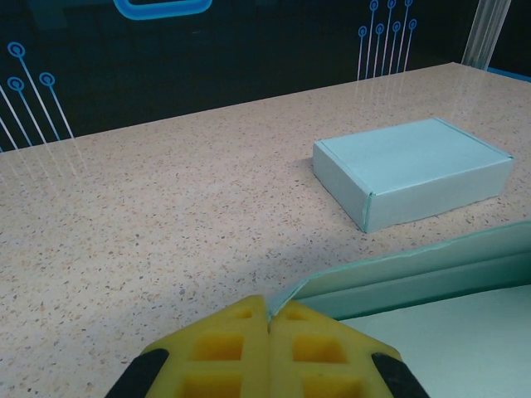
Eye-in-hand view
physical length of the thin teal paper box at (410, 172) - 0.167 m
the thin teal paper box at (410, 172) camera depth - 0.280 m
